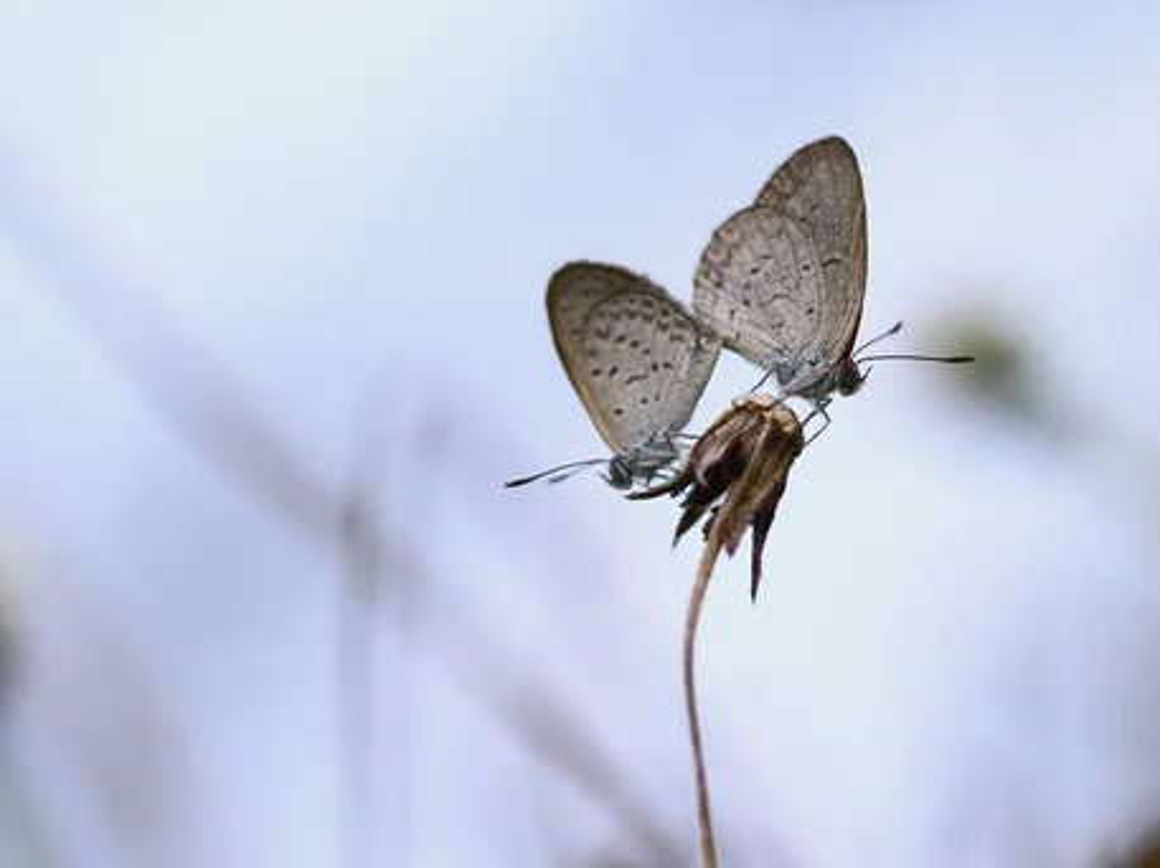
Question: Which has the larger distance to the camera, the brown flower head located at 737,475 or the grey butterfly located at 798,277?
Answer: The grey butterfly.

